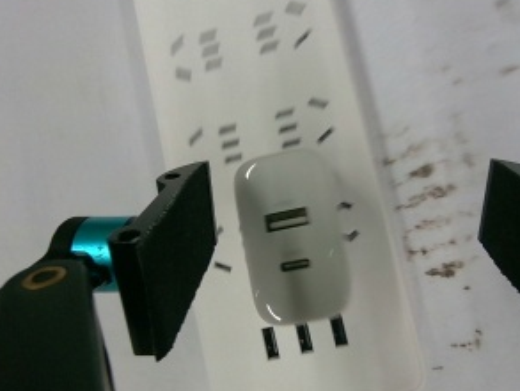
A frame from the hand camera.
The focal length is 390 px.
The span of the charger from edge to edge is 1.6 in.
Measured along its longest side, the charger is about 2.7 in.
